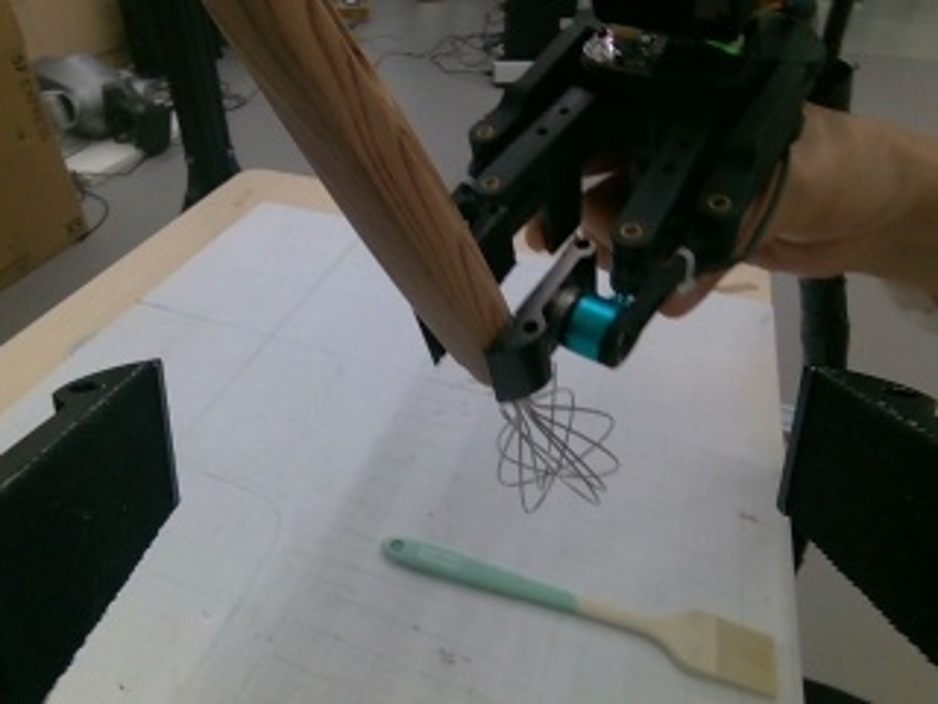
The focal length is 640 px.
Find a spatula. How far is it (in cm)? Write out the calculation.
Pixel: (716, 649)
Edge pixels: (391, 540), (774, 668)
Size in pixels = sqrt((774 - 391)**2 + (668 - 540)**2) = 404 px
Physical size ~ 20.0 cm
Depth = focal length * physical size / size in pixels = 640 * 20.0 / 404 = 31.7 cm
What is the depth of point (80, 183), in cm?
205.3
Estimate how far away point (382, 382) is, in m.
0.461
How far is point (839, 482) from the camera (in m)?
0.077
